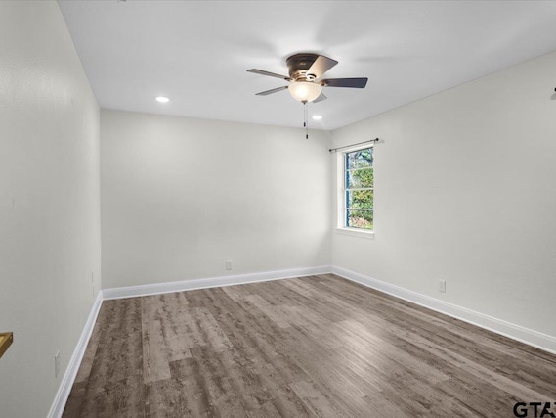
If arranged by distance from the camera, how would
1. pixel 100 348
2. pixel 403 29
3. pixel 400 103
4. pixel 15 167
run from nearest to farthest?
pixel 15 167, pixel 403 29, pixel 100 348, pixel 400 103

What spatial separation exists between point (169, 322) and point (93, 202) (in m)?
1.60

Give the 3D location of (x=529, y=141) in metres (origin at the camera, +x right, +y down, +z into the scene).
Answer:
(2.23, -0.60, 2.75)

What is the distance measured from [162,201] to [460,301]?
12.9 ft

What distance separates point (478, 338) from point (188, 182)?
3.94 m

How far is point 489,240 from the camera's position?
3086mm

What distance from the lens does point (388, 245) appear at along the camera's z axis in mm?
4341

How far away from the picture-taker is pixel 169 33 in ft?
7.64

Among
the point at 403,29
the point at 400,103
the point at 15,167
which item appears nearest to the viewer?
the point at 15,167

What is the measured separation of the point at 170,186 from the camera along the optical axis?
452 centimetres

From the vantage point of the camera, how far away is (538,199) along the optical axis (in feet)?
8.83

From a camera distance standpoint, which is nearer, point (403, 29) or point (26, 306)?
point (26, 306)

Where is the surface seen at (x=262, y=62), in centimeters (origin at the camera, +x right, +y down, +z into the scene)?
(-14, -129, 277)

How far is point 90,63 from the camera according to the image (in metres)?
2.82

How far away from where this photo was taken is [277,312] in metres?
3.62

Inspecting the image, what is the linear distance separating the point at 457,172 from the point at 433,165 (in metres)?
0.33

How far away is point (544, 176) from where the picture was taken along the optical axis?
8.70ft

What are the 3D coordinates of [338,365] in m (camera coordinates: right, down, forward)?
(0.47, 1.21, 2.44)

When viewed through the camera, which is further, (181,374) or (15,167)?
(181,374)

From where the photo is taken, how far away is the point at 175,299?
4.18 meters

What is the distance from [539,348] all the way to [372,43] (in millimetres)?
2918

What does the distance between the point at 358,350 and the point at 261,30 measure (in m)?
2.65

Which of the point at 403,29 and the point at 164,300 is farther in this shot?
the point at 164,300
